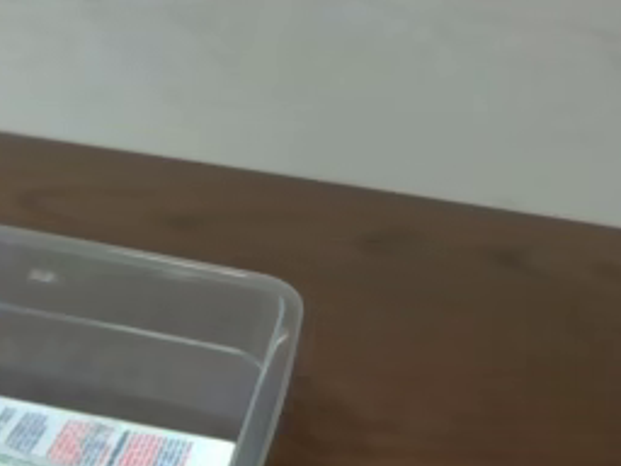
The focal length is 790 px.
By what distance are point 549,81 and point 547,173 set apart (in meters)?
0.068

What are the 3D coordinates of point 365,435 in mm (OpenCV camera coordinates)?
(26, 95, 364)

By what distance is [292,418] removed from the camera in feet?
1.212

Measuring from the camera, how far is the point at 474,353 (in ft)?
1.430

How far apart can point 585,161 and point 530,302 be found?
0.453ft

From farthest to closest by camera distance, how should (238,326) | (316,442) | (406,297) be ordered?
(406,297) > (316,442) > (238,326)

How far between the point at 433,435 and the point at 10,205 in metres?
0.326

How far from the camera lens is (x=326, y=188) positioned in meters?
0.614

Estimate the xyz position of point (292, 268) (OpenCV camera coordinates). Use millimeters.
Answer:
(-11, 23, 497)

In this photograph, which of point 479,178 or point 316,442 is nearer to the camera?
point 316,442

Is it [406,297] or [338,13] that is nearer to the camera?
[406,297]

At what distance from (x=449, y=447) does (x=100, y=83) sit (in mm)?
384

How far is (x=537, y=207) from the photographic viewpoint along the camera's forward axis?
0.592 m

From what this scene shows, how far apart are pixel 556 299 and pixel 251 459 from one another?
0.338 metres

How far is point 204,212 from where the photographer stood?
55.1 centimetres

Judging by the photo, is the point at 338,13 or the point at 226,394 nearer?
the point at 226,394

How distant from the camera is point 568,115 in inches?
22.02

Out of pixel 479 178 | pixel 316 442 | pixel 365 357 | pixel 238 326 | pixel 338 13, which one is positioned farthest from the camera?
pixel 479 178

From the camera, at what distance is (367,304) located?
0.469 metres

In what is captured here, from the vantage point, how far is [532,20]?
534mm

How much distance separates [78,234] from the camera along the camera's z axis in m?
0.503

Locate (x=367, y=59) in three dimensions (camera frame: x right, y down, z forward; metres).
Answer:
(0.040, -0.120, 0.558)

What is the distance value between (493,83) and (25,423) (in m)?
0.391
